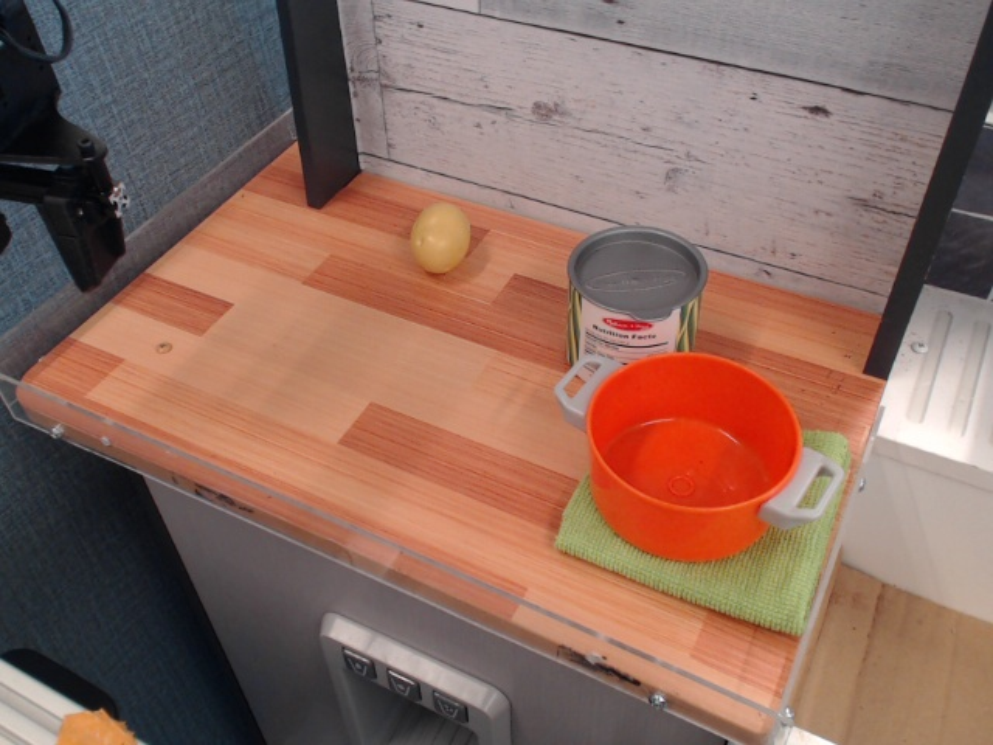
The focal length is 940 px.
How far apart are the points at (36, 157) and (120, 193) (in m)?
0.03
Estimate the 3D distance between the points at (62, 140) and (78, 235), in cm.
3.5
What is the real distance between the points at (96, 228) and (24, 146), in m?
0.05
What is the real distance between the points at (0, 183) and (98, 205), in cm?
4.1
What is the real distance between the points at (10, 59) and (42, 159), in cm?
3.8
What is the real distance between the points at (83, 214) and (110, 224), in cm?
2.9
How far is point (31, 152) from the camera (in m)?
0.34
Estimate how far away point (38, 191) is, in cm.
35.8
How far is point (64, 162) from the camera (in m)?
0.34
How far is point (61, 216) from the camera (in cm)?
35.0
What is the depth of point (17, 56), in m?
0.34
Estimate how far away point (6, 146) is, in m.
0.34
